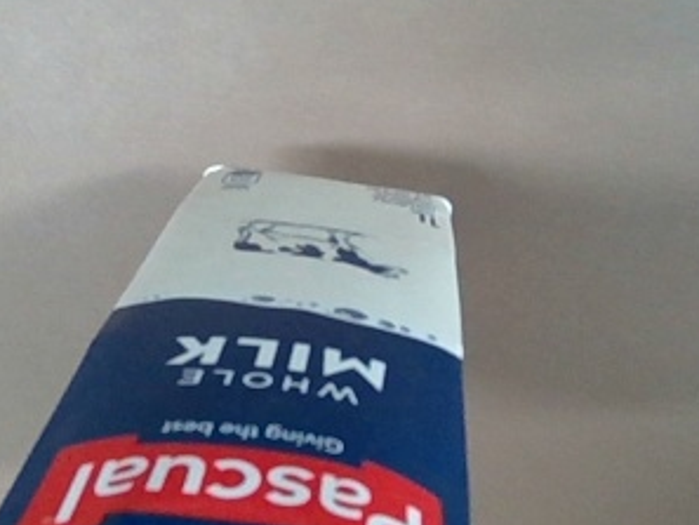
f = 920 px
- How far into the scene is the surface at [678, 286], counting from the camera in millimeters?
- The depth is 343mm.
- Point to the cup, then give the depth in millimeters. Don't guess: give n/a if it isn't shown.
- n/a
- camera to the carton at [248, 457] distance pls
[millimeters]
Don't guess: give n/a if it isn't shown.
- 122mm, roughly.
